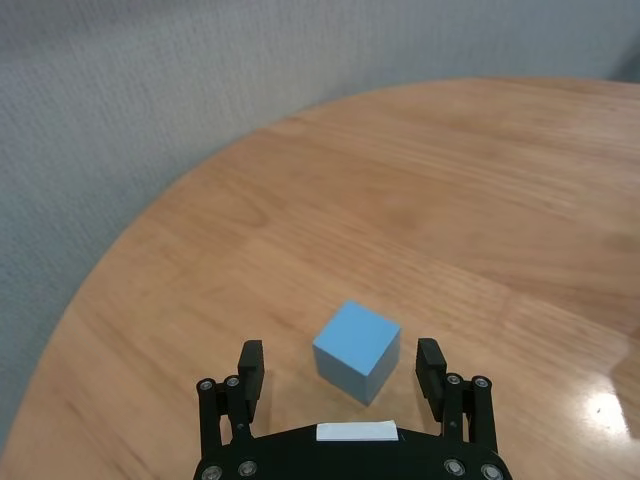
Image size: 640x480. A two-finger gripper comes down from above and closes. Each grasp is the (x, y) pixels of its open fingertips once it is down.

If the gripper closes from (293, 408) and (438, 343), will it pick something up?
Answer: Yes

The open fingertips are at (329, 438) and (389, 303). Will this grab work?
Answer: Yes

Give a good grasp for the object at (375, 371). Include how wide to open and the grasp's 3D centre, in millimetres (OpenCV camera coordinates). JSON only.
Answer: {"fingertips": [[315, 422], [393, 308]], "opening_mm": 73, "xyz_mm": [21, 57, 194]}

